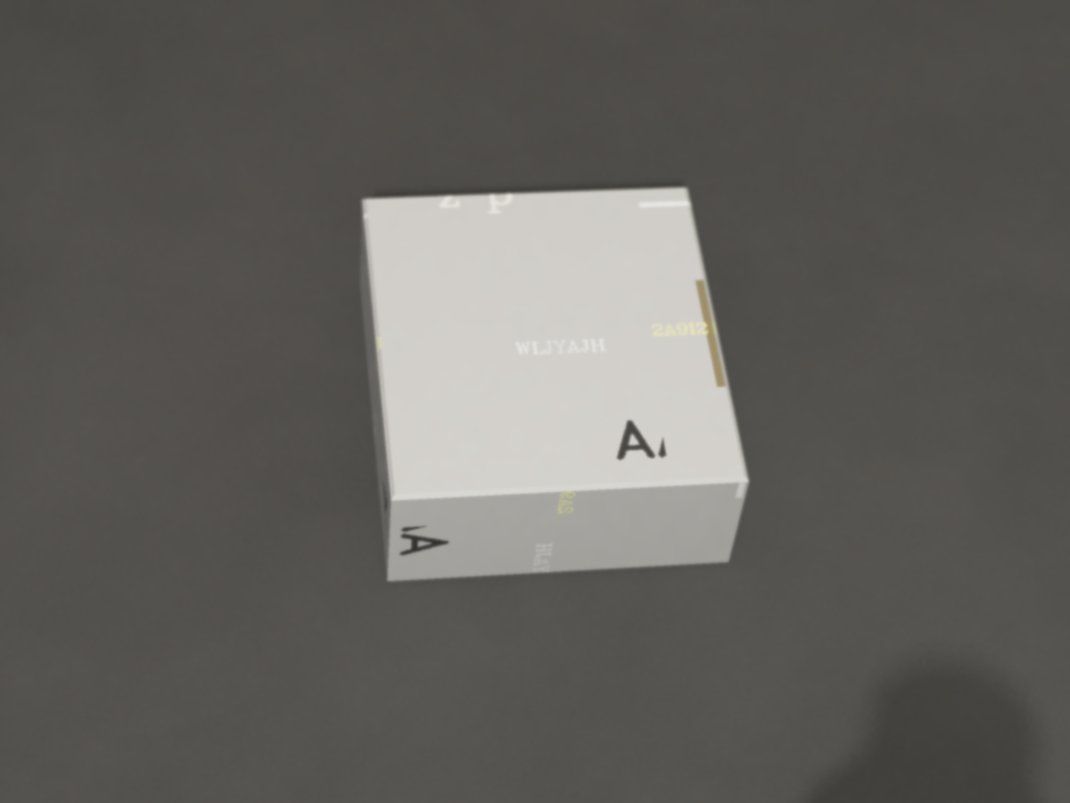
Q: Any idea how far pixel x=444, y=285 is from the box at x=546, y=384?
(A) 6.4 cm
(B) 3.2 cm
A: B
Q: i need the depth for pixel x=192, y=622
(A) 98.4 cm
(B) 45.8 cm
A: B
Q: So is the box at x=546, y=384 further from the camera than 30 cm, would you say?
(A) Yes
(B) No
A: A
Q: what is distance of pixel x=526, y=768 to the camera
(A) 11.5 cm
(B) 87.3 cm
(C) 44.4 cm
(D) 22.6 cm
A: C
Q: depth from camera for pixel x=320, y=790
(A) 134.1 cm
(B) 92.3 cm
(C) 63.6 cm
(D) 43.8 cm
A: D
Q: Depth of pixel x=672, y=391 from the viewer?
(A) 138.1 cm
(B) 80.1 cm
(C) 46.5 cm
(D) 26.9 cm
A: C
